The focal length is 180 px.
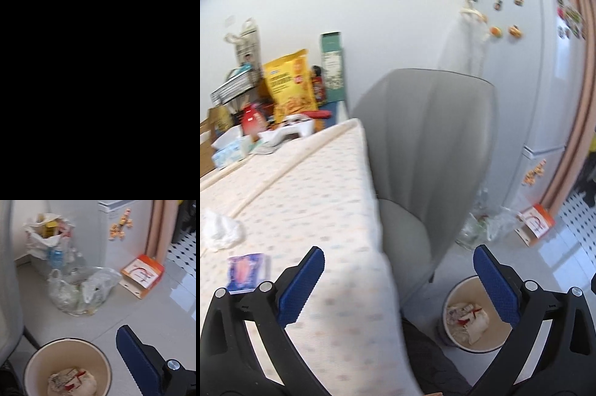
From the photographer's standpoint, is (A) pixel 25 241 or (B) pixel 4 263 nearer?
(B) pixel 4 263

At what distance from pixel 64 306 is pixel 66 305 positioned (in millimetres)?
21

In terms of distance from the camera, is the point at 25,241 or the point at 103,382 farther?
the point at 25,241

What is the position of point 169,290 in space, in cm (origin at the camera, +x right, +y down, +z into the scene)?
(51.3, -3.6, 124.1)

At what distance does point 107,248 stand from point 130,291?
0.391 meters

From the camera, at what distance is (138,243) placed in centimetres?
115.7

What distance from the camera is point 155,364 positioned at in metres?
0.083

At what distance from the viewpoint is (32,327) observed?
1000 mm

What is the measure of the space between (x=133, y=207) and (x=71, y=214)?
0.365 m

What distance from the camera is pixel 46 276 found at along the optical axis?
1155 millimetres

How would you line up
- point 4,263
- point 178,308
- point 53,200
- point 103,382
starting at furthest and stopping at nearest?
1. point 178,308
2. point 53,200
3. point 103,382
4. point 4,263

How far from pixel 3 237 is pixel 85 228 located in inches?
27.86

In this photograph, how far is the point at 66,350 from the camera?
1.891ft

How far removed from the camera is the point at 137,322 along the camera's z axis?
1077 mm

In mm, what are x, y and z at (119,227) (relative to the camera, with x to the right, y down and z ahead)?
(123, -356, 906)

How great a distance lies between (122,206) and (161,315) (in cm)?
67.7

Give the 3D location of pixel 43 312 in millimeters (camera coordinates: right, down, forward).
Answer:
(-323, 91, 1074)

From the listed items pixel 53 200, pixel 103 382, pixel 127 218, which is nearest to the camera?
pixel 103 382

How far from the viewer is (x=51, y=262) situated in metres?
0.984

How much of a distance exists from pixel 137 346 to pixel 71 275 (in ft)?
3.270

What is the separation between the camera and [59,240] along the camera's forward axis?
0.986 metres

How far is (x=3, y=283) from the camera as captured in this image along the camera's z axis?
38.5cm

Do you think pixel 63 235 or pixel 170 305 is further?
pixel 170 305
